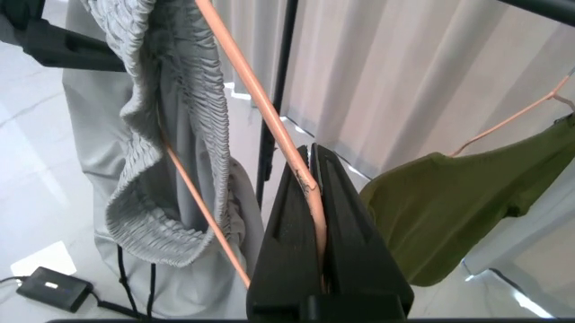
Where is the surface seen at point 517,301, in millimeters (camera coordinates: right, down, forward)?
(1007, 606, 1219)

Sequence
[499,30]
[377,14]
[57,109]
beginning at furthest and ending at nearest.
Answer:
[57,109], [377,14], [499,30]

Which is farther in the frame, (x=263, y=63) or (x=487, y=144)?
(x=263, y=63)

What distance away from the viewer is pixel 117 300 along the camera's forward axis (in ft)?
3.410

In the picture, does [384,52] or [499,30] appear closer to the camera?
[499,30]

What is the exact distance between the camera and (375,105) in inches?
54.75

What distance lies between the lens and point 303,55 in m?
1.572

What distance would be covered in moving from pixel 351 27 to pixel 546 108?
0.763 meters

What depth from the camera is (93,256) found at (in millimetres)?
1139

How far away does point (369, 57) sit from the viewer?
130.3 centimetres

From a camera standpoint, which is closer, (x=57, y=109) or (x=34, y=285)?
(x=34, y=285)

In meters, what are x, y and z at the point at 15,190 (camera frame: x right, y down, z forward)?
(-1.191, 0.131, 1.276)

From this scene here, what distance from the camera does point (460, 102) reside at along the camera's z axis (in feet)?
3.601

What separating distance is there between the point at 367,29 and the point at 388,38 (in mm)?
105

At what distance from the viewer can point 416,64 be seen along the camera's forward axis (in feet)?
3.797

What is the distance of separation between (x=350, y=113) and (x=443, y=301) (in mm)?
958

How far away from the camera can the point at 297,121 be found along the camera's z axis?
1.865m

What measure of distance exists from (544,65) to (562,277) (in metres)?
0.832

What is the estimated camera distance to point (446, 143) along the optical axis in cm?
121.1

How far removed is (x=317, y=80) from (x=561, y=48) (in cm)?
98.8

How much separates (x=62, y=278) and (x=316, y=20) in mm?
1516

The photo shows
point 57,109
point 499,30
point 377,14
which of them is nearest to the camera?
point 499,30

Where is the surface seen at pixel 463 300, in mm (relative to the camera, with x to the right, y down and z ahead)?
(763, 589, 1205)
